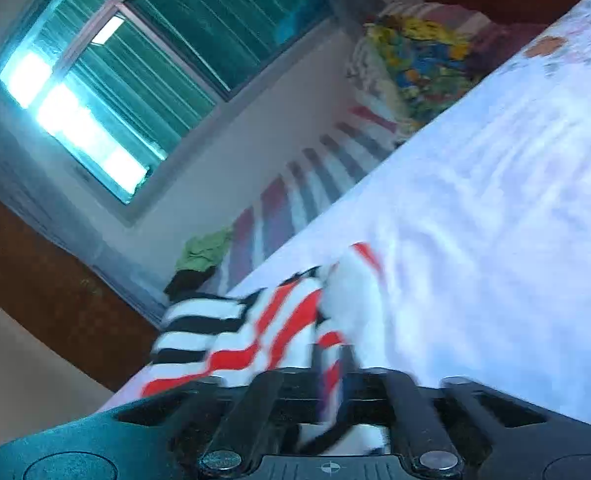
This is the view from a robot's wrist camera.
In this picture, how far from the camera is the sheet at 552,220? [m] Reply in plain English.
The range from the camera to the sheet at 552,220 is 0.188 meters.
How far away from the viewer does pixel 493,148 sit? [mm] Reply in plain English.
The camera sees pixel 493,148 at a depth of 283 millimeters.
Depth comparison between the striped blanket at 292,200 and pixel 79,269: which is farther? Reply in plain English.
In terms of distance to the camera, between the striped blanket at 292,200 and pixel 79,269 the larger belongs to pixel 79,269.
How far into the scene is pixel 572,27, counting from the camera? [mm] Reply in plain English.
Looking through the camera, pixel 572,27 is about 307 millimeters away.
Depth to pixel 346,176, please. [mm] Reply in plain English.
The distance from the camera to pixel 346,176 is 1185 millimeters.
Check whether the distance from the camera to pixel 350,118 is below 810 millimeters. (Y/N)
N
